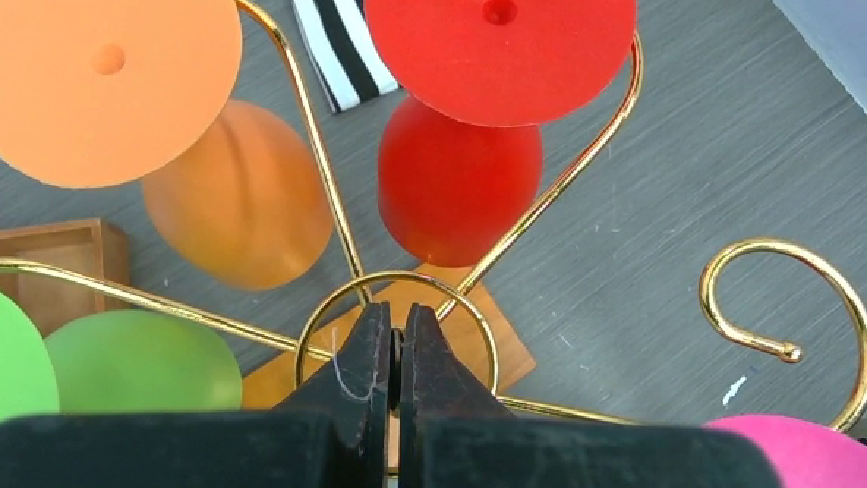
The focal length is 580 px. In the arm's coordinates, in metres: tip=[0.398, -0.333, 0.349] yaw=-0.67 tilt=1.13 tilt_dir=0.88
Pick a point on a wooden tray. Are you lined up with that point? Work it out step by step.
Wooden tray: pixel (90, 248)
Going straight down, the gripper lands at: (377, 369)
Error right in the picture ≈ -0.238 m
Error up in the picture ≈ 0.095 m
Picture right, in the arm's axes = (cos(yaw), sin(yaw)) = (cos(-0.67), sin(-0.67)) = (0.784, -0.621)
Picture up, in the arm's axes = (-sin(yaw), cos(yaw)) = (0.621, 0.784)
Move = error right · picture right + error up · picture up = -0.238 · (0.784, -0.621) + 0.095 · (0.621, 0.784) = (-0.128, 0.222) m
Target = tip + move = (0.398, -0.333) + (-0.128, 0.222) = (0.270, -0.111) m
Length of the move = √((-0.128)² + 0.222²) = 0.256 m
Lined up (within 0.02 m)? 0.256 ≥ 0.02, so no
